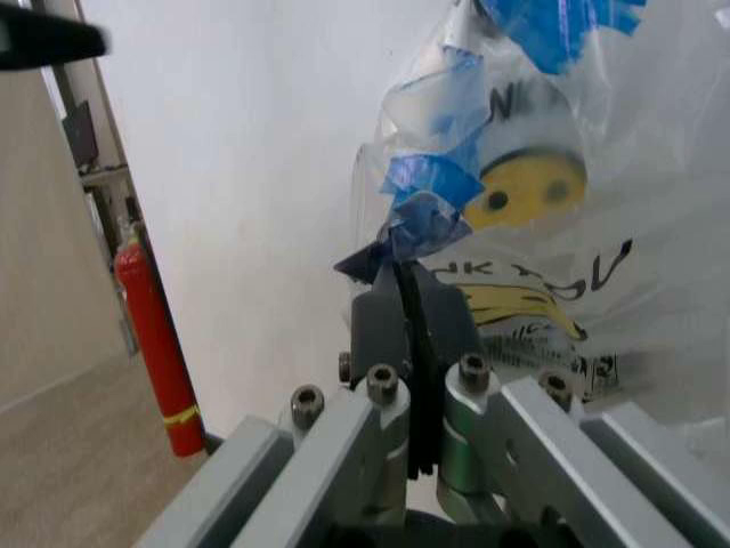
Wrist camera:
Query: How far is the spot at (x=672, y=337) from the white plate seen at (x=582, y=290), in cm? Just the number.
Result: can't see any white plate
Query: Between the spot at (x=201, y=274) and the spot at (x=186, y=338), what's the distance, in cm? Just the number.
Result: 17.4
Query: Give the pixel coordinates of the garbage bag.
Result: (x=548, y=217)
